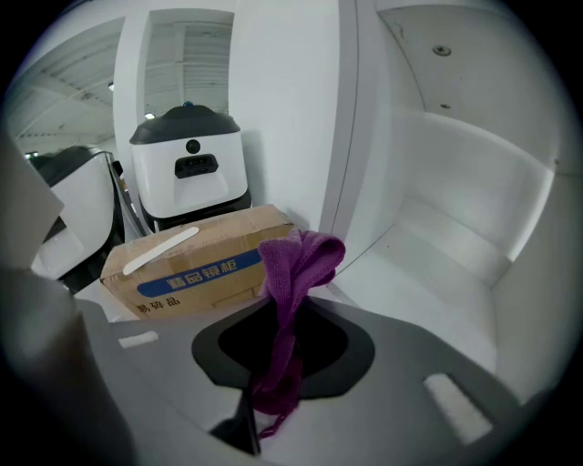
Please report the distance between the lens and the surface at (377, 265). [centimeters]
approximately 15.9 centimetres
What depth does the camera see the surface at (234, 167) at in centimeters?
approximately 56.5 centimetres
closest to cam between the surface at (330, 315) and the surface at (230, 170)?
the surface at (330, 315)
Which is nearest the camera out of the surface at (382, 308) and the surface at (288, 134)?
the surface at (382, 308)
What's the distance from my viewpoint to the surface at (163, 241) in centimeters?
approximately 30.7 centimetres
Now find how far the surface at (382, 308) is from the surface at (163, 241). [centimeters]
approximately 49.1 centimetres
